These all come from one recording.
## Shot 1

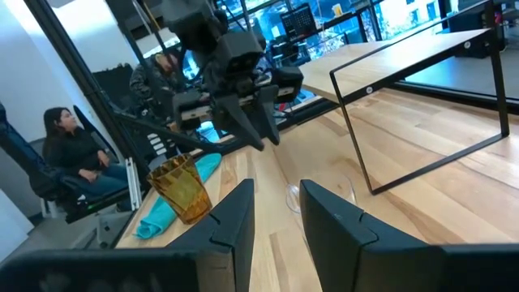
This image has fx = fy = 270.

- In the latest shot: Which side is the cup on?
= left
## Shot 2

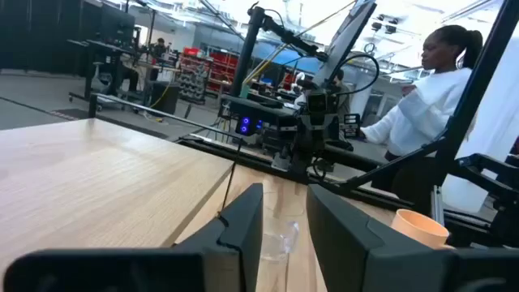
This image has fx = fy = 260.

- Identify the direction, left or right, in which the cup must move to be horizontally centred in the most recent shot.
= left
